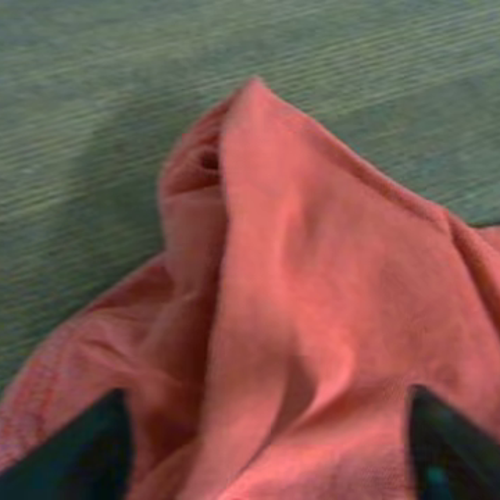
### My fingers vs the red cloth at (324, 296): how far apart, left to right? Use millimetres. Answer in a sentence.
To line the gripper up with the red cloth at (324, 296), it needs to move 15 millimetres right.

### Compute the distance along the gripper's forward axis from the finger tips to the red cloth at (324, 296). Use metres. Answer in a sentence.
In the gripper's forward direction, the gap from the tips to the red cloth at (324, 296) measures 0.04 metres.

